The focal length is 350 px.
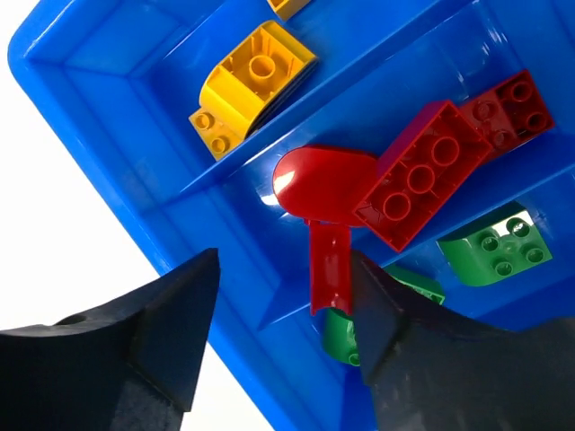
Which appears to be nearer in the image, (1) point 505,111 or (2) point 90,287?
(1) point 505,111

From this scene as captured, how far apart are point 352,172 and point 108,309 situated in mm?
128

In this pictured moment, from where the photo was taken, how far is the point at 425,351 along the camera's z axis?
0.202 ft

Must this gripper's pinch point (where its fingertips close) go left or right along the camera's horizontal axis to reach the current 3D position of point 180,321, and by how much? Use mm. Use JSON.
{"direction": "left", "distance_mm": 28}

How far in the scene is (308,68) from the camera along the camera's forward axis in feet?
0.617

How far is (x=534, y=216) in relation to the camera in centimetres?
19.6

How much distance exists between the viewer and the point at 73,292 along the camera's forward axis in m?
0.286

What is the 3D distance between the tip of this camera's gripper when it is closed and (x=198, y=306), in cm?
4.2

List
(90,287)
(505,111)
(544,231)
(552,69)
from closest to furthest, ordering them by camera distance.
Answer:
1. (552,69)
2. (505,111)
3. (544,231)
4. (90,287)

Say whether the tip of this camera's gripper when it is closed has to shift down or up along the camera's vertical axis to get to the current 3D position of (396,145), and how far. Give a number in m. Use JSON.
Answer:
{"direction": "up", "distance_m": 0.051}

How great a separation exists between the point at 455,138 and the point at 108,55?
0.178 m

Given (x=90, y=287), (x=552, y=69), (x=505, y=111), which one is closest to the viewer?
(x=552, y=69)

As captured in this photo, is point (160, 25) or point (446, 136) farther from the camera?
point (160, 25)

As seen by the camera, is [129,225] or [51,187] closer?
[129,225]

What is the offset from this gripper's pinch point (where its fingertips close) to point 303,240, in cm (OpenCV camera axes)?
(1.1, -0.1, 8.0)

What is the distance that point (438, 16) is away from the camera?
0.161m

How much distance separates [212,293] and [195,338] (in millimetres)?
26

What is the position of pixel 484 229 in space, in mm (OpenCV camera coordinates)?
(99, 9, 184)

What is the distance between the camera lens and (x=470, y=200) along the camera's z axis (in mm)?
161

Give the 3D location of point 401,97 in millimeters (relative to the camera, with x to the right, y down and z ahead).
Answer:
(59, -64, 195)

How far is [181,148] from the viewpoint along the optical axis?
0.221 metres

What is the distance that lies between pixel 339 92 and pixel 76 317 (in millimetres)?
164

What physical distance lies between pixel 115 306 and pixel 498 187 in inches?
6.13

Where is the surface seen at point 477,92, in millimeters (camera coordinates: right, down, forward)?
(97, -64, 186)

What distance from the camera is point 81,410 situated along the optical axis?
0.200 feet

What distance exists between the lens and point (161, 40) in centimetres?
20.1

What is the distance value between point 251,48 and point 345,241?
0.110 m
